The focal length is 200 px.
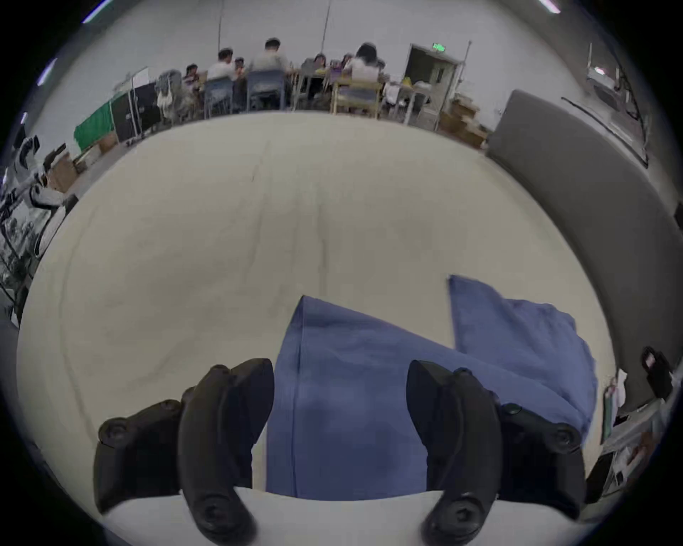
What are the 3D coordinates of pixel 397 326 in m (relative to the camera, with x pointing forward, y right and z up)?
(0.187, 0.054, -0.050)

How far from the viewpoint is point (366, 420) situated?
13.1 centimetres

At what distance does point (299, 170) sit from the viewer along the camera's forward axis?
13.42 inches

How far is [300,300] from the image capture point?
0.624ft

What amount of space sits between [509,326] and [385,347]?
0.596 ft

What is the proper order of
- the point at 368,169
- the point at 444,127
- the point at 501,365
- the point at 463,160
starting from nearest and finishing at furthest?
the point at 501,365 → the point at 368,169 → the point at 463,160 → the point at 444,127

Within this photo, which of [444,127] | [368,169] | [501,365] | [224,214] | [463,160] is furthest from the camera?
[444,127]

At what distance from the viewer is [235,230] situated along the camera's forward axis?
234 millimetres

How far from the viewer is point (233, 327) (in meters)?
0.164

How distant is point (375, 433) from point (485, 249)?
31.6 centimetres

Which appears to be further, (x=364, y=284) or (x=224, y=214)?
(x=224, y=214)

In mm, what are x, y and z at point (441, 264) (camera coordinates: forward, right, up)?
(247, 132, 13)

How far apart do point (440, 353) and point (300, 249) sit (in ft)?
0.597

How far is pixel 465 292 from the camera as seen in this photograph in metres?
0.222

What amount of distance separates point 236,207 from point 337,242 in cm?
16.3

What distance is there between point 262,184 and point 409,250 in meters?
0.257

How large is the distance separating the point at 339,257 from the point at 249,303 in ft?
0.360

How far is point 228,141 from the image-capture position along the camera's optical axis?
430 mm

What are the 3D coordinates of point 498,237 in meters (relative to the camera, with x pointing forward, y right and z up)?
(0.316, 0.307, 0.071)

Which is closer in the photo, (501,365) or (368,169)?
(501,365)

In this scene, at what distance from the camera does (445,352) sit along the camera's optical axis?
163 mm

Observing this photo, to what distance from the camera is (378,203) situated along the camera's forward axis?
0.306 metres
